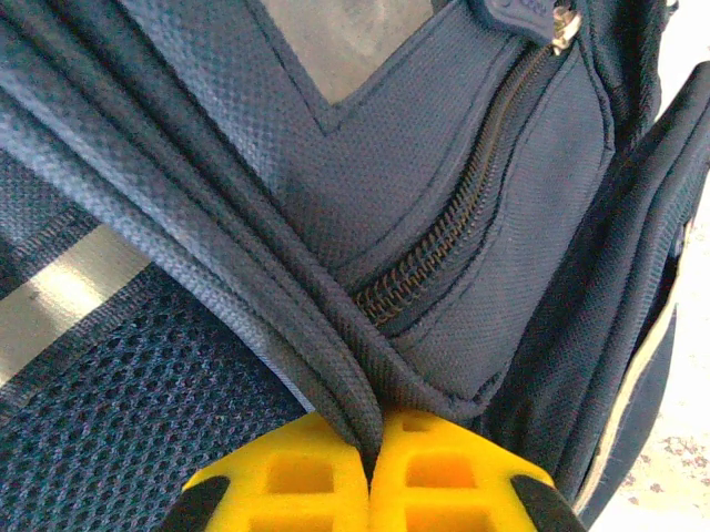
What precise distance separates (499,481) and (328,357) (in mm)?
31

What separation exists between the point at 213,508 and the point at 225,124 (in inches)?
2.28

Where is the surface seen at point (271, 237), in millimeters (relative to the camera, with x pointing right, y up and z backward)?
(-16, 5, -77)

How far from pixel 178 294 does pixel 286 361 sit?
0.048 m

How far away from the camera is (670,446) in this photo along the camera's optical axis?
0.536 m

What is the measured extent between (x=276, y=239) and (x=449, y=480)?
0.163 feet

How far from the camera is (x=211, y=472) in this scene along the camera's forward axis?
0.064 m

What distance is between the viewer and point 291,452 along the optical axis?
71 millimetres

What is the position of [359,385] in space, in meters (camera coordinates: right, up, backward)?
(0.000, -0.021, -0.076)

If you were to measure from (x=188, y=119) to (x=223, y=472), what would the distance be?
5.5cm

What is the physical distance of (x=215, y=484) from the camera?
0.199ft

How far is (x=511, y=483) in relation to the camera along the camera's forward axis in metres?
0.060

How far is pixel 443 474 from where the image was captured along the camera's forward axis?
0.229 feet

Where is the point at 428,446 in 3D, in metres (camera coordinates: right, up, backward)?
(0.011, -0.029, -0.071)

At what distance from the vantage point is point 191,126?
0.071 meters

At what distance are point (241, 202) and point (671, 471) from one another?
66.1cm

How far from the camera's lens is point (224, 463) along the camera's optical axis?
66 mm

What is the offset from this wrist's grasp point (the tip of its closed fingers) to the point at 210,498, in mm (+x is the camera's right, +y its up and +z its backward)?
(-21, 4, 35)

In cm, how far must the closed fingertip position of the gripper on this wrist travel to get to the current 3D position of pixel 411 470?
2.6

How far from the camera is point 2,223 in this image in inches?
3.48
